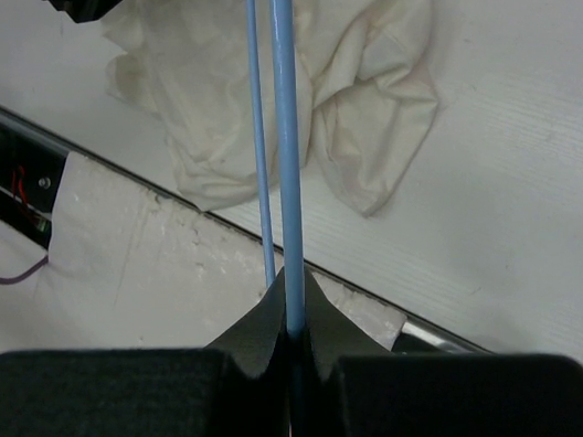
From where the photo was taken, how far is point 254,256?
0.40 meters

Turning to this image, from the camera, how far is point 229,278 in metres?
0.41

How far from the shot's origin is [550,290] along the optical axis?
30.5 cm

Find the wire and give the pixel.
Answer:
(282,106)

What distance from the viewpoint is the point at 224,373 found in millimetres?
36

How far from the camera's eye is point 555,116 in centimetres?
30.2

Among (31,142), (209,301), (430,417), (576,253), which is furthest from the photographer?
(31,142)

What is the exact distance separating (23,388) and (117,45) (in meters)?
0.49

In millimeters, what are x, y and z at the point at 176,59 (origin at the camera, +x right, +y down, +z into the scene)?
(-107, -147, 400)

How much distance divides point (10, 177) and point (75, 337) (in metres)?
0.21

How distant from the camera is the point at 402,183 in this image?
13.69 inches

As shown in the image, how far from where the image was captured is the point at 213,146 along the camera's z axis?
1.235ft

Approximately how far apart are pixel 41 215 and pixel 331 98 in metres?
0.38

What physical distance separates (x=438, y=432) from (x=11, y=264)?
2.094 ft

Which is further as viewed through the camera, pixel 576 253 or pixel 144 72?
pixel 144 72

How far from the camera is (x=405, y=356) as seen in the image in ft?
0.11

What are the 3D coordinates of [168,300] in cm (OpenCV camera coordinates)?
(-12.5, 8.3, 44.3)
